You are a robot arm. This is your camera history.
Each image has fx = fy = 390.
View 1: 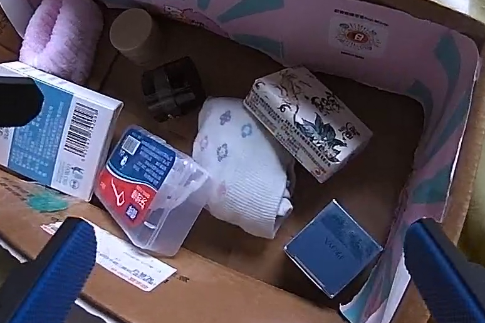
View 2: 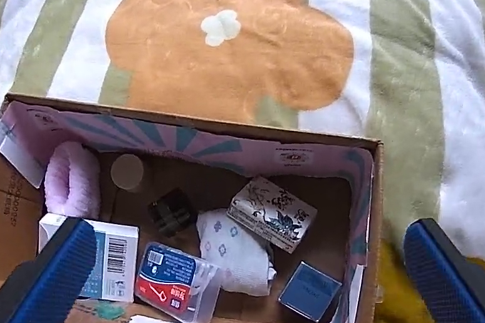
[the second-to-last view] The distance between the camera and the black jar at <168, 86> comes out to 0.220 metres.
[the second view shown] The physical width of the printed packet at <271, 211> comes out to 0.060 metres.
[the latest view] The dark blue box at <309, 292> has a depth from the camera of 0.266 metres.
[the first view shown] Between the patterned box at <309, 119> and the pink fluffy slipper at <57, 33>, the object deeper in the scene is the pink fluffy slipper.
